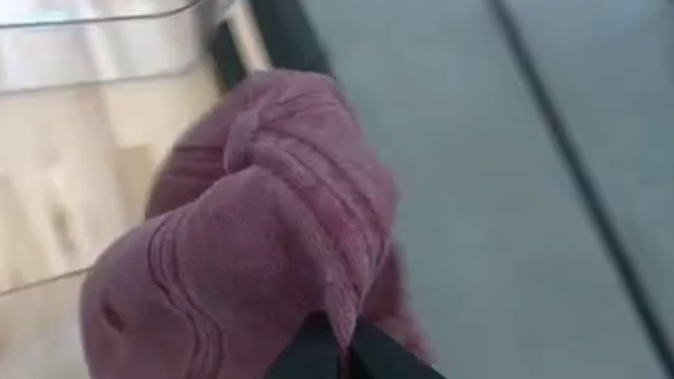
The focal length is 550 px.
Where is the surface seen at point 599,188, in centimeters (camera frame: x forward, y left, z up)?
(189.7, -85.2, -0.2)

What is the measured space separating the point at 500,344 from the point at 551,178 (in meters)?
0.598

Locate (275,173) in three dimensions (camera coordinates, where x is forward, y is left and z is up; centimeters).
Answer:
(10.8, 1.2, 0.3)

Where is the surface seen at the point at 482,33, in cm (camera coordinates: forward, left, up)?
(196.0, -48.0, 52.0)

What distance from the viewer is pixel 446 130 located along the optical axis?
5.680 feet

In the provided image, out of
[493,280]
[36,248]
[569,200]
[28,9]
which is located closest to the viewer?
[36,248]

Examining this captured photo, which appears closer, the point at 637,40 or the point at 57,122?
the point at 57,122

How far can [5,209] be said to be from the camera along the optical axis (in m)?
0.352

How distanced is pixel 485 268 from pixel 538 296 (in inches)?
7.32

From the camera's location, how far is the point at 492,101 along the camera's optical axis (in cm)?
185.7

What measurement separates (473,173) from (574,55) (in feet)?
2.403

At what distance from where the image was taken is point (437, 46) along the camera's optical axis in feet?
6.081

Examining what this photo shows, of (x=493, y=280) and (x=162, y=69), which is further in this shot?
(x=493, y=280)

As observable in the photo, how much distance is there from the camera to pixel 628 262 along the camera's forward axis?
1.828 m

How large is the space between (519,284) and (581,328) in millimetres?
233

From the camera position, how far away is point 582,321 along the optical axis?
5.444 feet

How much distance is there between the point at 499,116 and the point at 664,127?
0.747 m

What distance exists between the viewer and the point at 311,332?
0.304ft

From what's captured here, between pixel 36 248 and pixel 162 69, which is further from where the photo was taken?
pixel 162 69

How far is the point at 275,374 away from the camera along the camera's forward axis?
0.075 metres

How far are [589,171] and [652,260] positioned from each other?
13.71 inches

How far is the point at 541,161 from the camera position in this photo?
6.032 ft

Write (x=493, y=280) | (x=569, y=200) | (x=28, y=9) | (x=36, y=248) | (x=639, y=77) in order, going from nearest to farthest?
(x=36, y=248)
(x=28, y=9)
(x=493, y=280)
(x=569, y=200)
(x=639, y=77)
